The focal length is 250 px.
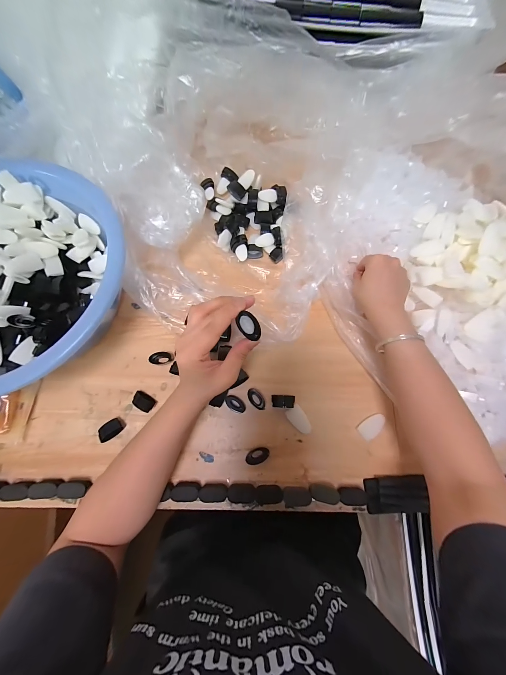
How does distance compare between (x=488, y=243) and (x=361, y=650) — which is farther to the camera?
(x=488, y=243)

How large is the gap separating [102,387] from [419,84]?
687 mm

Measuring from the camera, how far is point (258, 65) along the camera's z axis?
377 millimetres

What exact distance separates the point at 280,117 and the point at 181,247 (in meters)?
0.276

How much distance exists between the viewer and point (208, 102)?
0.404m

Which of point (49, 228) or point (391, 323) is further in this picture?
point (49, 228)

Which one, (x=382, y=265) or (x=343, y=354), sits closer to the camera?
(x=382, y=265)

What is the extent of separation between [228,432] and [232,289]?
229 millimetres

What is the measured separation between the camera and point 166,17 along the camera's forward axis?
0.394 m

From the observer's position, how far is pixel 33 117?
1.211 feet

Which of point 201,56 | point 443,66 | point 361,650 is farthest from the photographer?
point 443,66

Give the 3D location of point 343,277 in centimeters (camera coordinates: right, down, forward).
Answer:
(14.8, -9.8, 40.1)

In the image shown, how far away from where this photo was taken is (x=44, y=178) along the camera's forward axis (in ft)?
1.220

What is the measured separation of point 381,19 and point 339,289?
438 mm

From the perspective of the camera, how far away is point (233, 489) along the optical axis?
340 millimetres

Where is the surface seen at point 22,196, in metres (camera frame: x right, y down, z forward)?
(-0.352, -0.215, 0.375)

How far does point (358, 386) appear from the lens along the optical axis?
38.0 cm

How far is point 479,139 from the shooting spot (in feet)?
1.227

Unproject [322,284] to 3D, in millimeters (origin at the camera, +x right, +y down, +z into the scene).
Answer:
(114, -86, 400)

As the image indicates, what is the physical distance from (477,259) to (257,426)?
40.6 centimetres

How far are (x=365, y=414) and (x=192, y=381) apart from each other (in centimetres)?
26.8

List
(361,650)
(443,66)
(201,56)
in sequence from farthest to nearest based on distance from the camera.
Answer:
(443,66), (201,56), (361,650)

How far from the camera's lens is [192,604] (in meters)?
0.244
